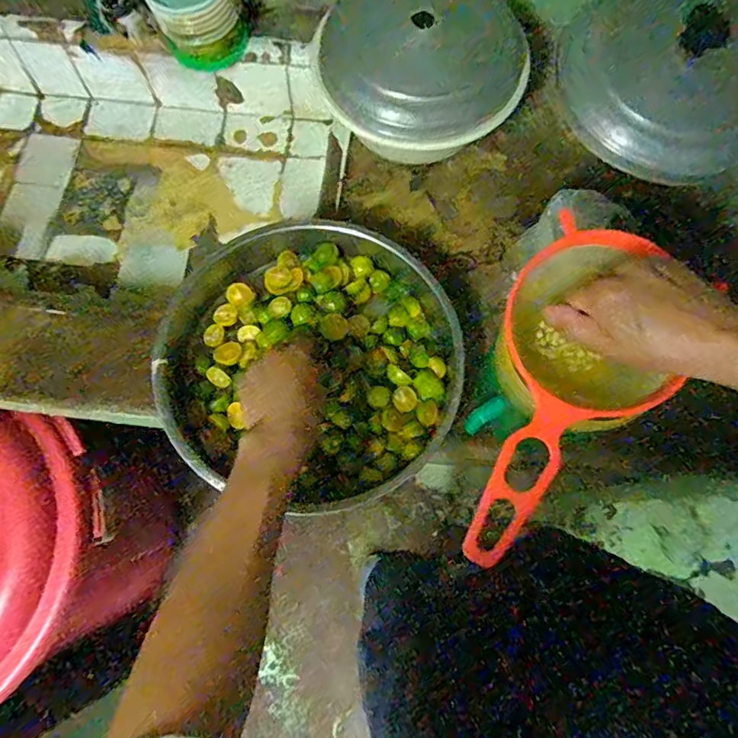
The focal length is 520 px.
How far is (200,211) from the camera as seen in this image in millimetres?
806

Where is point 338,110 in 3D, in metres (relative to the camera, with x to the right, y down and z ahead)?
(-0.036, -0.309, 0.621)

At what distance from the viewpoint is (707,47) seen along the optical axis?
1.660ft

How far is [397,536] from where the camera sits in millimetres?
447

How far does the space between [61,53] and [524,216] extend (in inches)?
29.12

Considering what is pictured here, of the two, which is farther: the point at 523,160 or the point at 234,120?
the point at 234,120

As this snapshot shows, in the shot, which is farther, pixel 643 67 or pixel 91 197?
pixel 91 197

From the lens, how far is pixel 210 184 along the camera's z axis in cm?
81.6

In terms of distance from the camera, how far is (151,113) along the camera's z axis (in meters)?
0.841

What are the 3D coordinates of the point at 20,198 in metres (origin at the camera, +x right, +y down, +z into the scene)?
(-0.541, -0.265, 0.809)

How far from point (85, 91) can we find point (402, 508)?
838 millimetres

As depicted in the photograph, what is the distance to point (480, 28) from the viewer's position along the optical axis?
585 mm

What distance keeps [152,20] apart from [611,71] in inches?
22.27

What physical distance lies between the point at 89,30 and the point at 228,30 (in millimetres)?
231

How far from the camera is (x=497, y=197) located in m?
0.659

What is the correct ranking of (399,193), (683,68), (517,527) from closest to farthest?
(517,527) → (683,68) → (399,193)

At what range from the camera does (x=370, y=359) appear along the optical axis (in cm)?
59.0

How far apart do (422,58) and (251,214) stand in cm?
33.5

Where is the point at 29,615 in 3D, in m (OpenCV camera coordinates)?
(-0.498, 0.361, 0.762)

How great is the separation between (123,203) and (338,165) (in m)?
0.363

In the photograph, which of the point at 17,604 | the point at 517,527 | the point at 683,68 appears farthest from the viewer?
the point at 17,604

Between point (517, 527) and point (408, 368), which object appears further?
point (408, 368)

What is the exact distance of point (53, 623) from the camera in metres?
0.770
